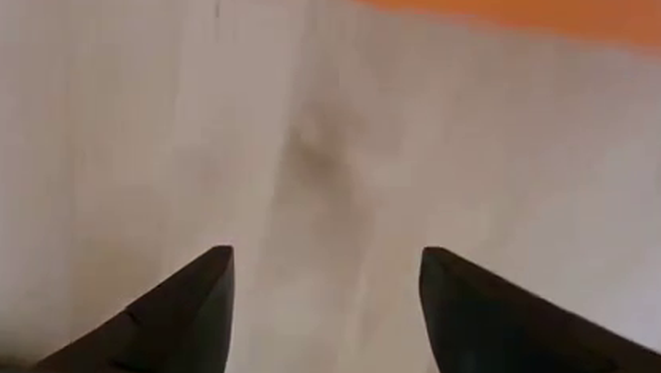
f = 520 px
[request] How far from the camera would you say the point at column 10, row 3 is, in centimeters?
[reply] 19.4 centimeters.
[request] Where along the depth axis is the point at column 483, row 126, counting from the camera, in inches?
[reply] 8.1 inches.
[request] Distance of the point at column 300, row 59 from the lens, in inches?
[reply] 7.8 inches.
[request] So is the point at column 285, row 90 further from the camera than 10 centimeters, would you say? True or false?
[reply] True.
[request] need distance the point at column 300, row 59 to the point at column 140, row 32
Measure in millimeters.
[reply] 64 millimeters.
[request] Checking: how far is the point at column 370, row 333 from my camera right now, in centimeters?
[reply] 25.9 centimeters.
